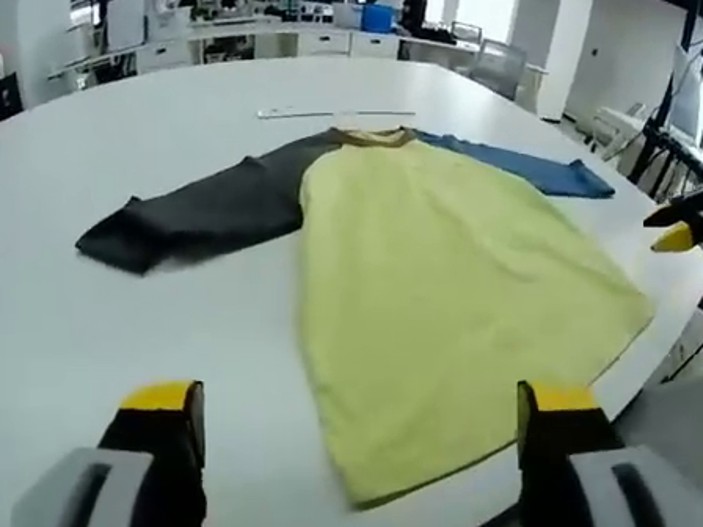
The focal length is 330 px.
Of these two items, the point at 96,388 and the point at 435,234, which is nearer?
the point at 96,388

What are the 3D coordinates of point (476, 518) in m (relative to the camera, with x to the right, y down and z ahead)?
(0.068, 0.144, 0.135)

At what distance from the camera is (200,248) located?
269 millimetres

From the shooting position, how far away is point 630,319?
24.7cm

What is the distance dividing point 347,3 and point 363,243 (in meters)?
3.039

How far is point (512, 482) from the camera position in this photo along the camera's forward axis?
150 millimetres

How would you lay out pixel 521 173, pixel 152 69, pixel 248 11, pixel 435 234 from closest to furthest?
pixel 435 234 < pixel 521 173 < pixel 152 69 < pixel 248 11

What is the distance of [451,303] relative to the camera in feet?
0.814

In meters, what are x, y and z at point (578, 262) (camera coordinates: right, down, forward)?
(0.247, 0.002, 0.302)

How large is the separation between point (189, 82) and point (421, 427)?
2.885 feet

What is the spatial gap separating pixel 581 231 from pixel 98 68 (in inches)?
175.43

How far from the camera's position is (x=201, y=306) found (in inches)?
8.89

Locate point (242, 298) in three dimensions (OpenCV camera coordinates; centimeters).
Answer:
(-8.1, 2.7, 23.6)

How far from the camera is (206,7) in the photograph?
379.7 centimetres

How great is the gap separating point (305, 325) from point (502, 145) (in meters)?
0.508

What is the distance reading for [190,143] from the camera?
41.8cm

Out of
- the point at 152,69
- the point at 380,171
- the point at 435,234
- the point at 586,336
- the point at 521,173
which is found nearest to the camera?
the point at 586,336

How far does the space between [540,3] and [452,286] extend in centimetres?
480.1

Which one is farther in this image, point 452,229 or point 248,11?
point 248,11

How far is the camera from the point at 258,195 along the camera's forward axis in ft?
1.063

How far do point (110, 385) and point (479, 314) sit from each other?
0.894 feet

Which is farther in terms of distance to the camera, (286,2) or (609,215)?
(286,2)

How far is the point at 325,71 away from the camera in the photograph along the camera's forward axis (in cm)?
80.0
